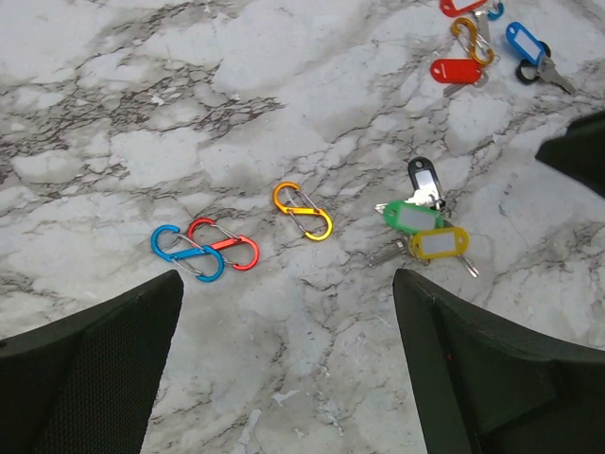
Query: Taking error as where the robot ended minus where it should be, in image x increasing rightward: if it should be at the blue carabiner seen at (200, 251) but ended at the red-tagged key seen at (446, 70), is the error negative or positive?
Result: positive
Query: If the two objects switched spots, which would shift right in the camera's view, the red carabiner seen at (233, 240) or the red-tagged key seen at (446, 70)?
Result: the red carabiner
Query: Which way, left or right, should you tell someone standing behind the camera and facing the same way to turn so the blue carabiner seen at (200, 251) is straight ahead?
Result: left
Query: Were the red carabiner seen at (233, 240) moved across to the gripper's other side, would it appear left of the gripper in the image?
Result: no
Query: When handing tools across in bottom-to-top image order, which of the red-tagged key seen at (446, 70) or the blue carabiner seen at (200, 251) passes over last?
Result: the red-tagged key
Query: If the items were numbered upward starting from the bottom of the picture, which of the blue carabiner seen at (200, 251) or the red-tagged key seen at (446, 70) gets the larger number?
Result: the red-tagged key
